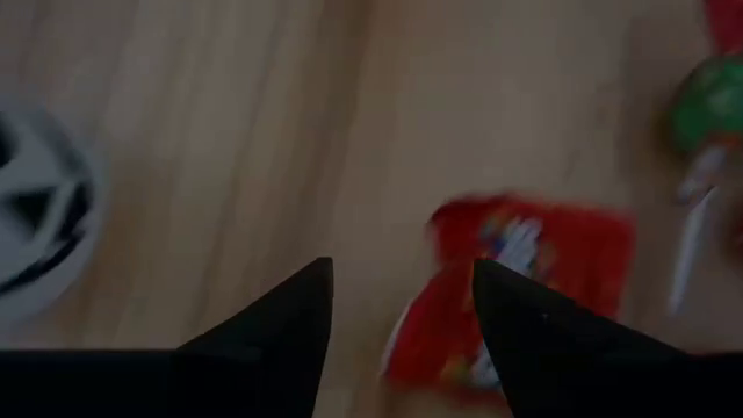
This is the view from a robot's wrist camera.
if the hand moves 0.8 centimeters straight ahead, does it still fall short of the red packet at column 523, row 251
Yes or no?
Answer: Yes.
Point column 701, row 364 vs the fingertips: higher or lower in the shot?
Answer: Lower.
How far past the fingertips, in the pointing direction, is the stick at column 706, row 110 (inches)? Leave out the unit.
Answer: 1.2
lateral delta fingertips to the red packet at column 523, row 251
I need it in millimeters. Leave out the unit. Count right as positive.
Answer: +41
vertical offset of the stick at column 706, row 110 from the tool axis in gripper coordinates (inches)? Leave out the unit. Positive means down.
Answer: -1.8
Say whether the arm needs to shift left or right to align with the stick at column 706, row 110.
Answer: right
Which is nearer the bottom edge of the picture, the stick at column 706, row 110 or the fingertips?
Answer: The fingertips.
